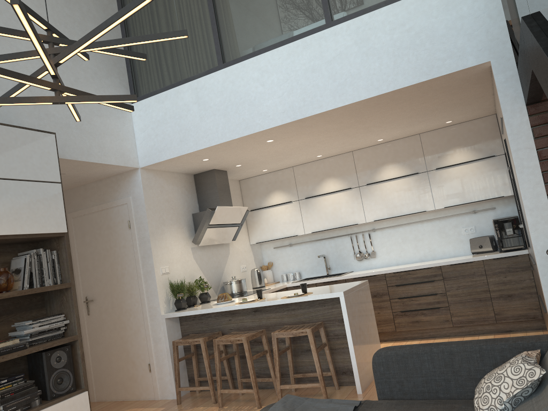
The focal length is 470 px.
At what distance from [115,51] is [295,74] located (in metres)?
2.40

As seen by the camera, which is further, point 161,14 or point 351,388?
point 161,14

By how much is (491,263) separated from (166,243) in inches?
139

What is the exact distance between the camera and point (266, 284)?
261 inches

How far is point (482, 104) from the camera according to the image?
484 centimetres

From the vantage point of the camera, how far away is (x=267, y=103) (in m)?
4.37

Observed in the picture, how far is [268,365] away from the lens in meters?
4.33

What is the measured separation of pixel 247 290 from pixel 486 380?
436cm

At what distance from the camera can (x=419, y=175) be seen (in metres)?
5.78

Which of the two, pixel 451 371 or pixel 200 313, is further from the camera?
pixel 200 313

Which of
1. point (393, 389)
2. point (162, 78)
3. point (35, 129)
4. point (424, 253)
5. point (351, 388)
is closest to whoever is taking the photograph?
point (393, 389)

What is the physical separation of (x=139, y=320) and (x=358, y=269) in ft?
9.67

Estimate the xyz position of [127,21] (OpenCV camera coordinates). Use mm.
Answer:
(-1602, -2012, 5195)

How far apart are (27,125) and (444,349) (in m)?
3.54

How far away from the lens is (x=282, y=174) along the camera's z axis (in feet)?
21.6

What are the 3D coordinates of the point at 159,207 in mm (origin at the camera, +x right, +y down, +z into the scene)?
(-1254, 20, 5183)

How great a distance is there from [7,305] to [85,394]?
86 centimetres

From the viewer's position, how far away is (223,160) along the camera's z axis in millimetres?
5387

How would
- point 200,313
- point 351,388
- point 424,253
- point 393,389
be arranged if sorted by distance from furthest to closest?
point 424,253, point 200,313, point 351,388, point 393,389

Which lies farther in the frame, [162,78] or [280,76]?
[162,78]

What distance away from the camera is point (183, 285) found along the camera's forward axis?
507 cm

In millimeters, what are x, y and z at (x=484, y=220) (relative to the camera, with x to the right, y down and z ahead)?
(2541, 185, 5741)

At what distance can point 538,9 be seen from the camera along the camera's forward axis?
2220mm
